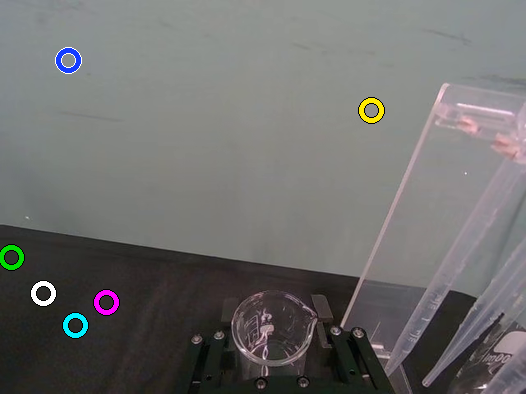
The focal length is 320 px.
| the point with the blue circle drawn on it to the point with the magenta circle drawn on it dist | 19.5 inches |
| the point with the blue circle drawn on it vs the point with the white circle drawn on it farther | The point with the blue circle drawn on it |
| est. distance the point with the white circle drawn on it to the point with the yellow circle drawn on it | 21.1 inches |
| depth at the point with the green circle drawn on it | 10.3 inches |
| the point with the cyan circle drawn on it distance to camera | 8.7 inches |
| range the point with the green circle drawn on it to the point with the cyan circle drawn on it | 3.7 inches |
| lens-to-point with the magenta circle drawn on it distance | 9.5 inches |
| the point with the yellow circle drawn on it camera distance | 22.4 inches |
